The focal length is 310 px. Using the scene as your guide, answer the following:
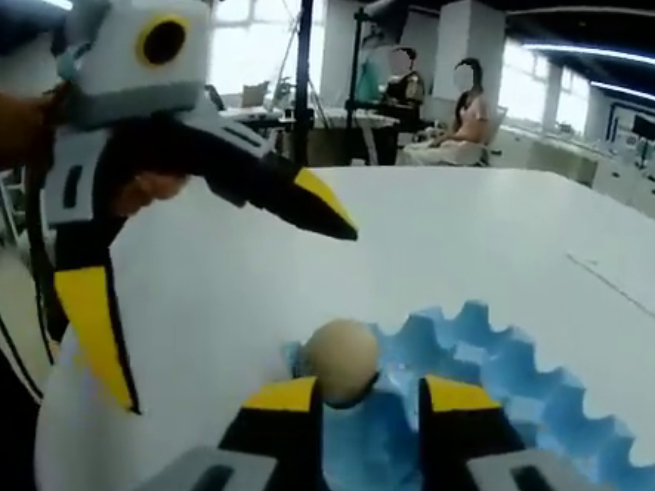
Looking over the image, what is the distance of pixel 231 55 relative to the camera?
3.457 m

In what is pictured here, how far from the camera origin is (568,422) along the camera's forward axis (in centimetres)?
10.9

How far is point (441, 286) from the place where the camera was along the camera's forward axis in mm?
270

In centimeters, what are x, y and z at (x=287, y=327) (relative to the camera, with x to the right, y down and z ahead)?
(-3.0, 6.0, 22.1)

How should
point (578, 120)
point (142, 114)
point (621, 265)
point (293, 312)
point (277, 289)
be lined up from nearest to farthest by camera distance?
point (142, 114) → point (293, 312) → point (277, 289) → point (621, 265) → point (578, 120)

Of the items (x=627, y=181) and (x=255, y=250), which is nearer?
(x=255, y=250)

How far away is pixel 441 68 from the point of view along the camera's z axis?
3.656m

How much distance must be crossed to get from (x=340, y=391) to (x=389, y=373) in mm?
26

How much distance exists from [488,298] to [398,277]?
86 mm

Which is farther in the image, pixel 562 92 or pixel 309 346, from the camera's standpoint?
pixel 562 92

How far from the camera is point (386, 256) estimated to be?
317 mm

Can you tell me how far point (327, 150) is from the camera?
2.067 meters

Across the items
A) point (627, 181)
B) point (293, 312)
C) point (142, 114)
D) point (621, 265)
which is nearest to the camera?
point (142, 114)

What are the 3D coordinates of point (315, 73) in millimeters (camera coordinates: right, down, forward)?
(-237, -2454, 3966)

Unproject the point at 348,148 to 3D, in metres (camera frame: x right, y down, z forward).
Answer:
(0.130, -0.650, 2.015)

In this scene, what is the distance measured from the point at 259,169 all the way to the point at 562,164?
11.192 feet

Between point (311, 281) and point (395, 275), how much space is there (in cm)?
7.8

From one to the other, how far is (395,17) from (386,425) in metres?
1.804

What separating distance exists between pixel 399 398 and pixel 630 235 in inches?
24.31

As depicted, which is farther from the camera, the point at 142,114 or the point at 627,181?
the point at 627,181

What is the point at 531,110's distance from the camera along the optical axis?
4.326 m

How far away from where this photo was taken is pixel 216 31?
326.8 cm

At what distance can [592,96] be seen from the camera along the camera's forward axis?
13.398 feet
